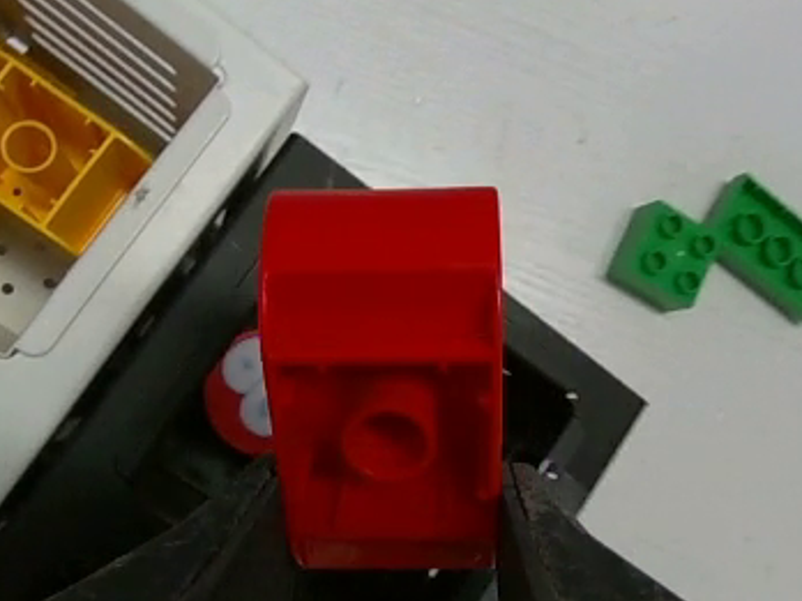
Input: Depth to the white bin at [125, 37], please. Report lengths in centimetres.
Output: around 20.7 centimetres
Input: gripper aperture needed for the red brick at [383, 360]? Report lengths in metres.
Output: around 0.033 metres
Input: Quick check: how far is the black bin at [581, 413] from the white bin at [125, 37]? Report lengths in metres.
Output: around 0.138 metres
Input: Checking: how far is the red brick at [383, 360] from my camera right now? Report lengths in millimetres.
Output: around 122 millimetres
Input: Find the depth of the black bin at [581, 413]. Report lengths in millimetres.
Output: around 218 millimetres
